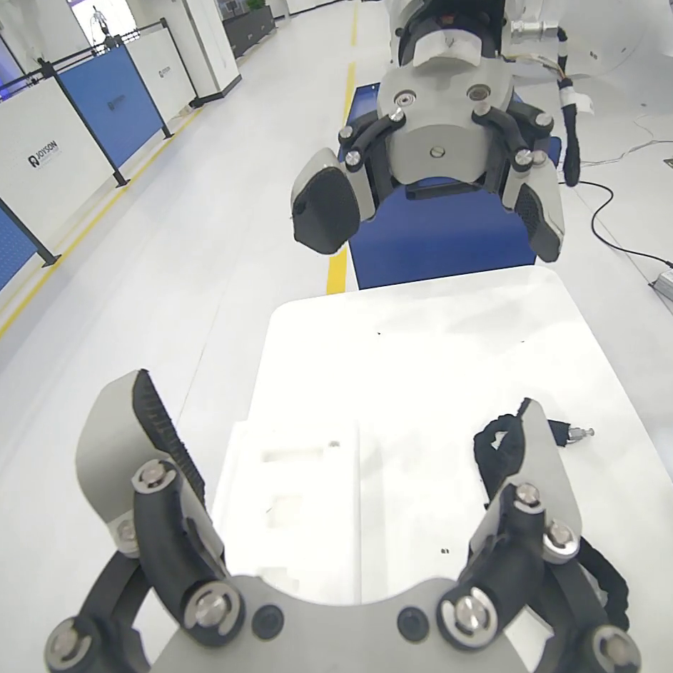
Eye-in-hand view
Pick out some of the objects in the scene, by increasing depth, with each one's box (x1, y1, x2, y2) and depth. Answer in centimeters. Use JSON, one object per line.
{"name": "blue partition panel", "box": [348, 84, 535, 289], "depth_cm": 72.0}
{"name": "blue partition panel", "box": [59, 47, 163, 168], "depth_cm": 325.3}
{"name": "white partition panel", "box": [127, 28, 196, 123], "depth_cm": 391.5}
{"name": "black planter box", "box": [223, 6, 275, 58], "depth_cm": 517.9}

